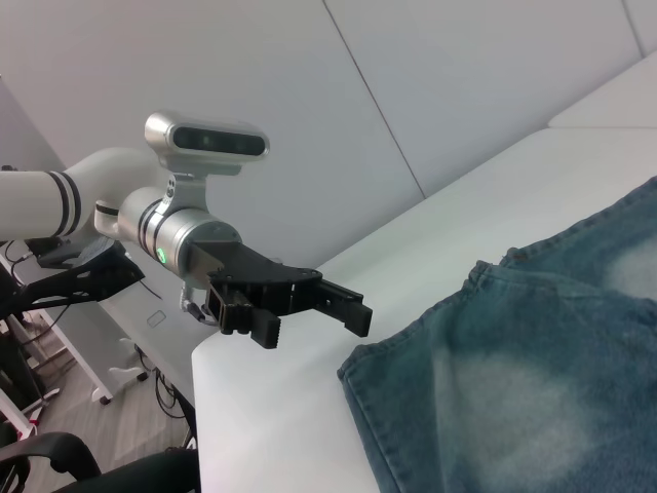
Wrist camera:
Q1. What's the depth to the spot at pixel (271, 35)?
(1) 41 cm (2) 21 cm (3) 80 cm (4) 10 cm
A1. 3

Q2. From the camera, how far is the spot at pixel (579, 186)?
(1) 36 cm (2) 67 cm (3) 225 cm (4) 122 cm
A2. 2

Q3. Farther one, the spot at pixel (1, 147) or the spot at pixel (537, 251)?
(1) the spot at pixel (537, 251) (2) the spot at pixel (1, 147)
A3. 2

